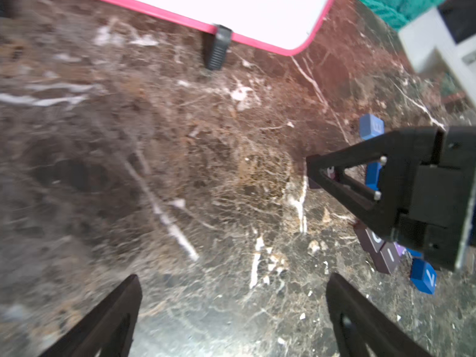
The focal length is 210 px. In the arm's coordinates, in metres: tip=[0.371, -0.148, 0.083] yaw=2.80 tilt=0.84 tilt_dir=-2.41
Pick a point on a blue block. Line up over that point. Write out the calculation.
Blue block: pixel (371, 128)
Where the gripper would land: (189, 261)
Error right in the image ≈ 0.231 m
Error up in the image ≈ 0.139 m
Image right, in the arm's axes = (cos(yaw), sin(yaw)) = (cos(2.80), sin(2.80)) = (-0.942, 0.335)
Image up, in the arm's axes = (-sin(yaw), cos(yaw)) = (-0.335, -0.942)
Move = error right * image right + error up * image up = 0.231 * (-0.942, 0.335) + 0.139 * (-0.335, -0.942) = (-0.264, -0.054) m
New position = tip + move = (0.371, -0.148) + (-0.264, -0.054) = (0.107, -0.202) m
Distance to move = sqrt((-0.264)^2 + (-0.054)^2) = 0.269 m
Lined up before moving (within 0.02 m)? 0.269 >= 0.02, so no
